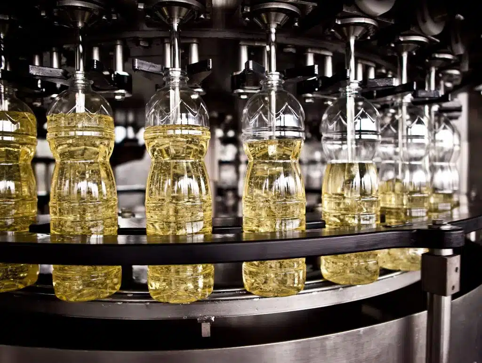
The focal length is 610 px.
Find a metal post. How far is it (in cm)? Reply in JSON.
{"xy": [438, 322], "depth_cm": 68.6}
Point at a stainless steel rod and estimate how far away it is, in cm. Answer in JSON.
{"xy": [175, 45], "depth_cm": 73.2}
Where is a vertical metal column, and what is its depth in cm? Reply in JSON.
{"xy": [439, 295], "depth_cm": 68.5}
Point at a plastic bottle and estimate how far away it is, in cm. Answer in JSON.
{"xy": [179, 184], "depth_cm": 70.8}
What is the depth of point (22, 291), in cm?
75.5
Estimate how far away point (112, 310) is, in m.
0.738
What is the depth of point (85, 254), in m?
0.631
